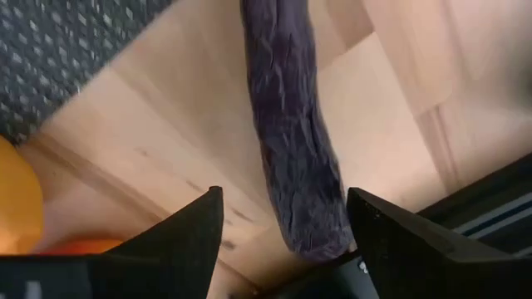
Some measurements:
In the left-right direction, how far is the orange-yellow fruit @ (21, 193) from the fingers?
left by 103mm
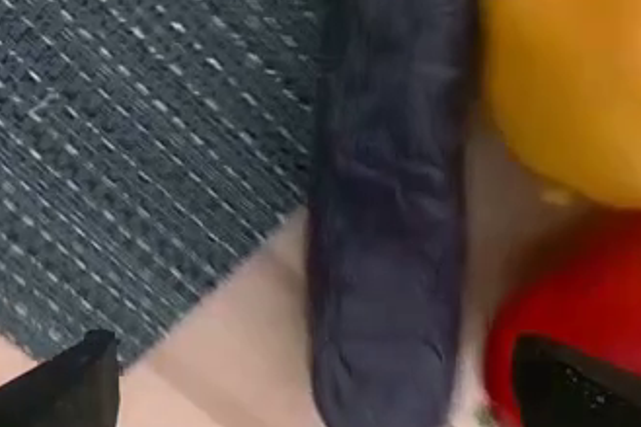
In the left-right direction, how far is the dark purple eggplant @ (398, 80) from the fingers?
right by 13mm
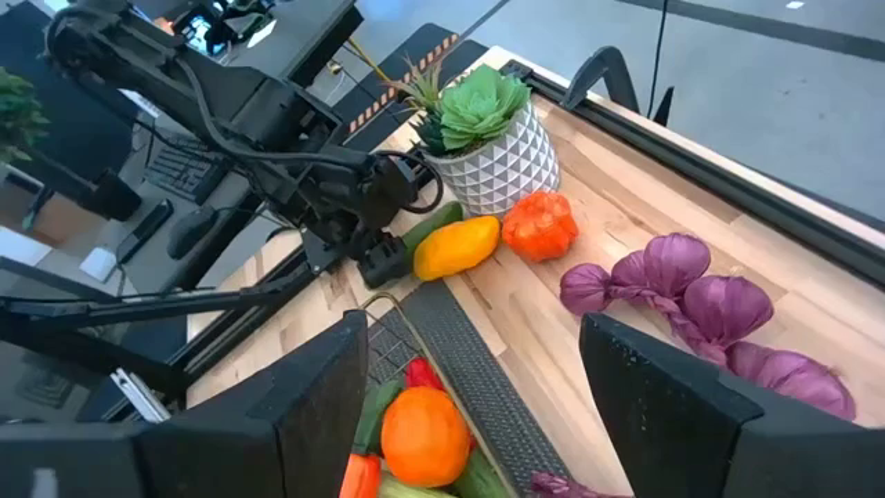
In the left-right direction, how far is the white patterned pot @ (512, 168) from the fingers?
right by 69mm
